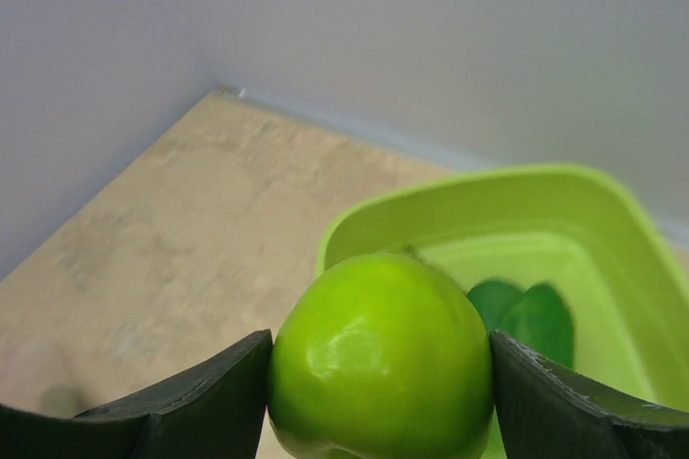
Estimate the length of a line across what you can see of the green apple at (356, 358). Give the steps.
True size ≈ 6.3 cm
Opposite edges: (272, 358), (490, 358)
Size in pixels = 490 - 272 = 218 px
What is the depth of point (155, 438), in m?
0.067
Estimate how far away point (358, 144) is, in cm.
54.9
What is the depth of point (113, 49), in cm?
54.7
